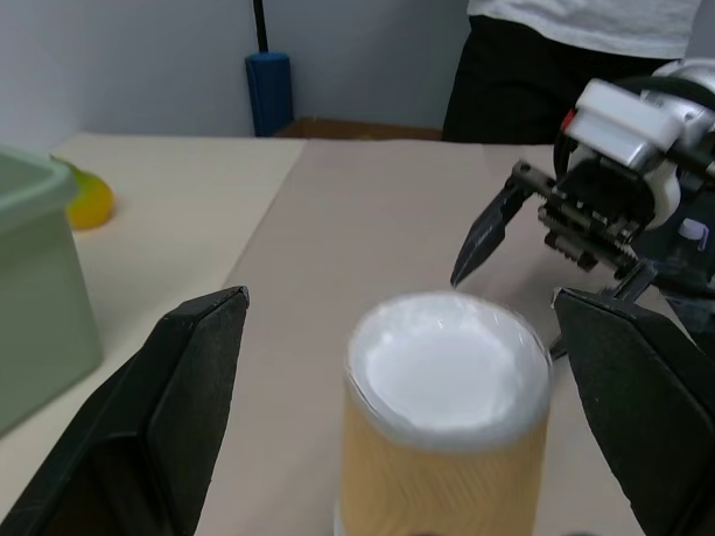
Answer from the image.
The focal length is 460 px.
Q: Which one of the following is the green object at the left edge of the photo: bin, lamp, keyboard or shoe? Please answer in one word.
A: Bin
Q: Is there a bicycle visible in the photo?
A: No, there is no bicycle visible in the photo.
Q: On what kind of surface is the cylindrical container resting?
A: A light-coloured tabletop
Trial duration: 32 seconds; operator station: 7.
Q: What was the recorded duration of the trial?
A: 32 seconds
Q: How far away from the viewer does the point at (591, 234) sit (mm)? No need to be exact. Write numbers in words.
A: Two hundred fifty-eight millimetres.
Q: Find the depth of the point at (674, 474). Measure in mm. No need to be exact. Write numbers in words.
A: Sixty-four millimetres.
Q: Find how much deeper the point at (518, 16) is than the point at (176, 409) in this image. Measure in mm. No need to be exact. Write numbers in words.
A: Six hundred sixty-one millimetres.
